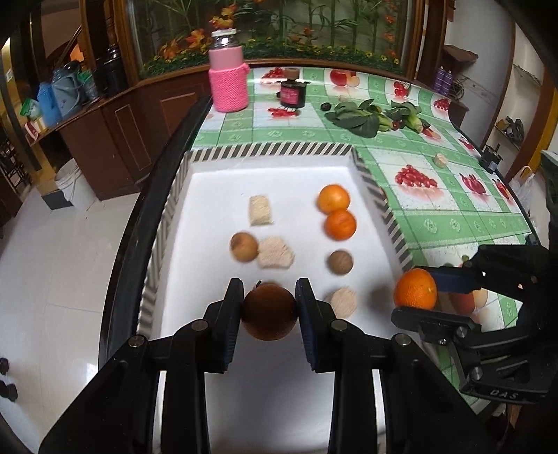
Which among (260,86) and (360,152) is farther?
(260,86)

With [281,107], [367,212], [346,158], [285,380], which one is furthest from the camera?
[281,107]

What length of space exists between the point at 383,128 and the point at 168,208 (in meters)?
0.42

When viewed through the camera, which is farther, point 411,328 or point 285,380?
point 285,380

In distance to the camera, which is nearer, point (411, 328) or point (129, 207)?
point (411, 328)

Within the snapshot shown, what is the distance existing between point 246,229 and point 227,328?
0.483ft

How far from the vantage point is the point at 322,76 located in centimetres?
47.2

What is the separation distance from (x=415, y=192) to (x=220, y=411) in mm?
349

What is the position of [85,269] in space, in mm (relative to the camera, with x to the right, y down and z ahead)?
(-1176, 258, 989)

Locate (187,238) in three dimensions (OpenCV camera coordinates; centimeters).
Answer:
(-8.5, 0.9, 21.4)

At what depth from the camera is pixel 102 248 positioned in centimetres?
108.8

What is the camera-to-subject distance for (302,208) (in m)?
0.24

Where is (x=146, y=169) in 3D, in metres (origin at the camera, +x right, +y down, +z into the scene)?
(-0.876, -0.425, 1.324)

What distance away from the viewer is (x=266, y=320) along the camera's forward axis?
0.323 feet

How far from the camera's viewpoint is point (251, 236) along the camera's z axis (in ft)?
0.62

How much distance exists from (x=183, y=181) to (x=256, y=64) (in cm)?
105.0

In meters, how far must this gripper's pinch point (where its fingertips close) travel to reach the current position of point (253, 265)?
0.07

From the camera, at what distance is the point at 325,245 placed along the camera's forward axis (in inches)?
8.18

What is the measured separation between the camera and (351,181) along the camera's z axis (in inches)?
10.58

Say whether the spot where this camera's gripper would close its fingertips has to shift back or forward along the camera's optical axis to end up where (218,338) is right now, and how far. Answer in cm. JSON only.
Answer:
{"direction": "back", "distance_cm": 5.7}

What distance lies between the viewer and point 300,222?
225 millimetres

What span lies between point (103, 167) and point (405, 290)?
165.1cm

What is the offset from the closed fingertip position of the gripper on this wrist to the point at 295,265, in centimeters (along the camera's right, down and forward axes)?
(2.5, -0.1, 6.5)

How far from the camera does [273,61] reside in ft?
3.02

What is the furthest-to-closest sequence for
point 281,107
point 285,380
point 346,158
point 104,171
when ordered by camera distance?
point 104,171 > point 281,107 > point 346,158 > point 285,380

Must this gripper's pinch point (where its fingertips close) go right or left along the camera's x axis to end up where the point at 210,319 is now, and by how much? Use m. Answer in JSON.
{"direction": "left", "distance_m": 0.025}

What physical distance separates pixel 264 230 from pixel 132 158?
1412mm
